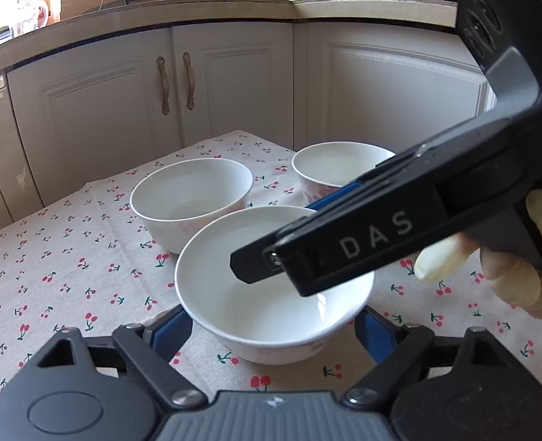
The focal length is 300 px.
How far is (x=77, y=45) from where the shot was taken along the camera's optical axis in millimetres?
444

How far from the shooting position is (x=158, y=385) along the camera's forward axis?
0.200ft

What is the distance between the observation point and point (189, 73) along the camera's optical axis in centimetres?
63.7

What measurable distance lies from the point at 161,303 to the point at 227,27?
70.2 cm

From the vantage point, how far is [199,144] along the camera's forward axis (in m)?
0.478

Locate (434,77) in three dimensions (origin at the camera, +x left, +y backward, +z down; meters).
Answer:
(-0.356, -0.535, -0.321)

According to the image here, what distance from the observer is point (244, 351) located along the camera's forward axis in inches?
4.84

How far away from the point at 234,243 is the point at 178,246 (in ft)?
0.233

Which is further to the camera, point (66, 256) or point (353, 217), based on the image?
point (66, 256)

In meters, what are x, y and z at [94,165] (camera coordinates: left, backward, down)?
(0.404, -0.595, -0.132)

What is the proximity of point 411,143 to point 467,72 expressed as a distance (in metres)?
0.235

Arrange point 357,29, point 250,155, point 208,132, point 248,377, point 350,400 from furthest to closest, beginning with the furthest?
point 208,132, point 357,29, point 250,155, point 248,377, point 350,400

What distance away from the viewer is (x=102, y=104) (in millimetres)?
549

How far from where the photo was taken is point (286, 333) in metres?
0.156

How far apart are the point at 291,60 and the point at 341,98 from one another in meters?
0.206

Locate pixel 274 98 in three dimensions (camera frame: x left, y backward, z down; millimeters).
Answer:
(-10, -848, -366)

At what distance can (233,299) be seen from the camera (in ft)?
0.551

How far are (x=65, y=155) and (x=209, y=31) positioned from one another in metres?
0.444

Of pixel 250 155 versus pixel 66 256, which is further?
pixel 250 155

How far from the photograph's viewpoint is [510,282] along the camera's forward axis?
0.089 m

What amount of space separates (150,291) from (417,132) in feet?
2.163

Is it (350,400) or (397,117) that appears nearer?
(350,400)

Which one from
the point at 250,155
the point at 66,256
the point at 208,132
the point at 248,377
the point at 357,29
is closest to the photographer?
the point at 248,377
